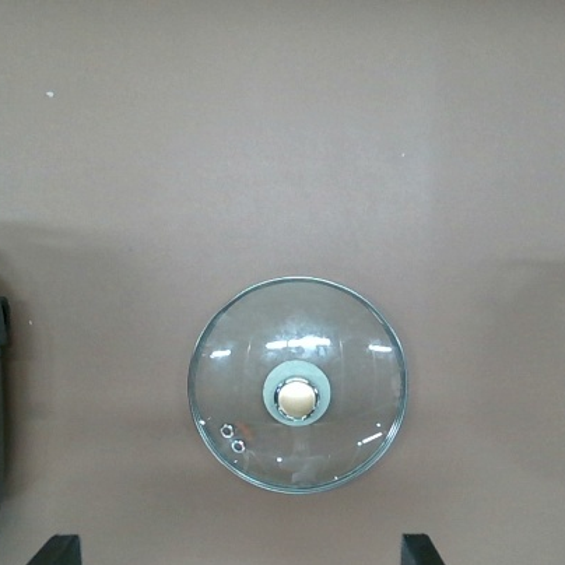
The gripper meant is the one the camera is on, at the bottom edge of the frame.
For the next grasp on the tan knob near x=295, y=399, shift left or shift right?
Right
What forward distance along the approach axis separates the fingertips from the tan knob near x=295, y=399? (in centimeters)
37.3 cm
